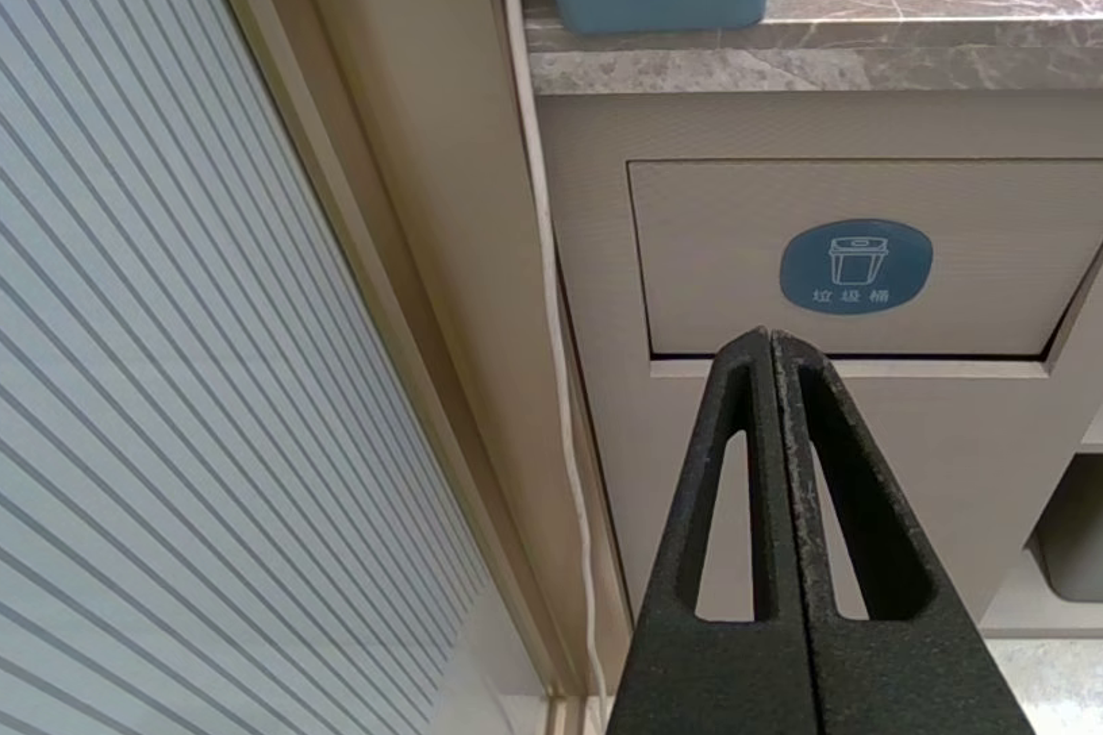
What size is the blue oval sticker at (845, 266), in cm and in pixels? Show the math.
Physical size ≈ 10.0 cm
Edge pixels: (780, 266), (930, 266)
Apparent size = 930 − 780 = 150 px
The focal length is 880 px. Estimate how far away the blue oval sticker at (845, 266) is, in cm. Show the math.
Distance from the camera = focal length × physical size ÷ apparent size = 880 × 10.0 ÷ 150 = 58.7 cm
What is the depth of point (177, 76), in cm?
31.0
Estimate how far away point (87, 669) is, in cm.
28.2
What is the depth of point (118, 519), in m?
0.294
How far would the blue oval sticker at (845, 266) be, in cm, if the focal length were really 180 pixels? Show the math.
Distance from the camera = focal length × physical size ÷ apparent size = 180 × 10.0 ÷ 150 = 12.0 cm
